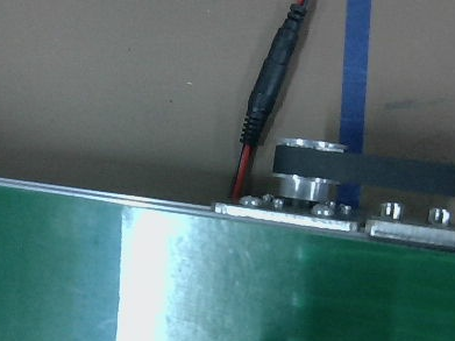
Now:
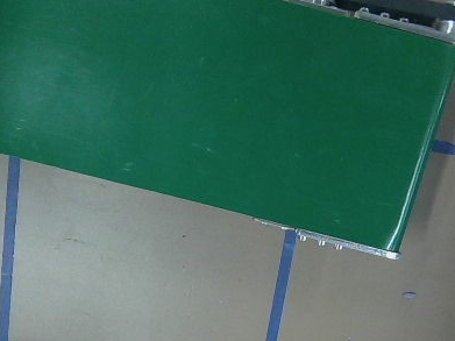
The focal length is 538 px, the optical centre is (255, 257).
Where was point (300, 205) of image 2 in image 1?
out of view
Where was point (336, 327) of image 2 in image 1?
out of view
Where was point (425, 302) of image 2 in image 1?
out of view
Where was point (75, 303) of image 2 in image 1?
out of view
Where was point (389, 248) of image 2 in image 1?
out of view
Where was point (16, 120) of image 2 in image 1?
out of view
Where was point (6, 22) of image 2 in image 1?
out of view
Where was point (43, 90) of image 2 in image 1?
out of view
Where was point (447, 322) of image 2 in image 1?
out of view
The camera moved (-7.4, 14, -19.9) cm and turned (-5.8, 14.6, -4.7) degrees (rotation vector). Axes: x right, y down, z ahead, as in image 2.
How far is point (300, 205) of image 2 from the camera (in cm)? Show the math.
Match in image 1: out of view, so can't triangulate
Depth ≈ 39.3 cm
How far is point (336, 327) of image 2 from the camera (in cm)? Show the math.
Match in image 1: out of view, so can't triangulate
Depth ≈ 49.1 cm
